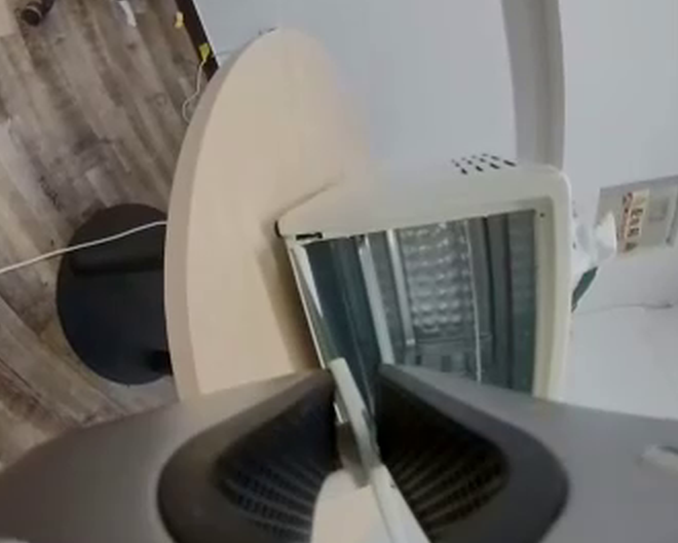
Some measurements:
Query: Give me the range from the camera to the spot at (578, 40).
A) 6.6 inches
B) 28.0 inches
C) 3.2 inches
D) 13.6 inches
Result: B
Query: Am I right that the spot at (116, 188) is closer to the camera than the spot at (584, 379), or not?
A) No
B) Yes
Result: B
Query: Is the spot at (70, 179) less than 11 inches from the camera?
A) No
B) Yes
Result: A
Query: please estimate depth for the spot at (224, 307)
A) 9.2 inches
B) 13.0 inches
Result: A
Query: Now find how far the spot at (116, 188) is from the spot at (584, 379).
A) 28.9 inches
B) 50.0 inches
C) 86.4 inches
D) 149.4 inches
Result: C
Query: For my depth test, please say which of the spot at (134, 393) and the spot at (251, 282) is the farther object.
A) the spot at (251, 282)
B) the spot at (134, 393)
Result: B
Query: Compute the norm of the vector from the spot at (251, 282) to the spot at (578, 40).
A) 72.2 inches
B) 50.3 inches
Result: B
